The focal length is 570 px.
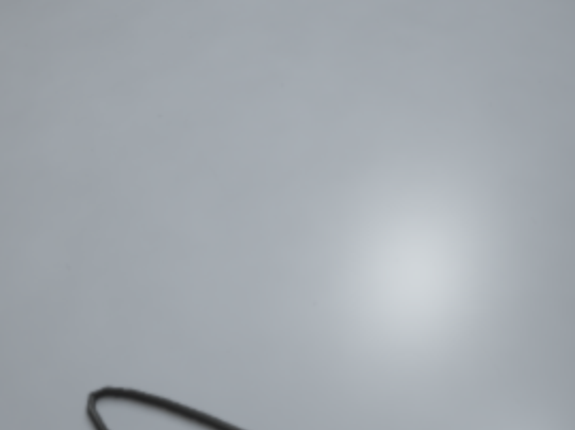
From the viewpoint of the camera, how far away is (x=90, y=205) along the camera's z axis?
0.925 feet

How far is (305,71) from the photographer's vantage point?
332mm

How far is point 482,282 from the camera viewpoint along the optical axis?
238 mm

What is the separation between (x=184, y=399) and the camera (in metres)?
0.21

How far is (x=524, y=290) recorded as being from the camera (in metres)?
0.23

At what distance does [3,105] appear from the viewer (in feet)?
1.14
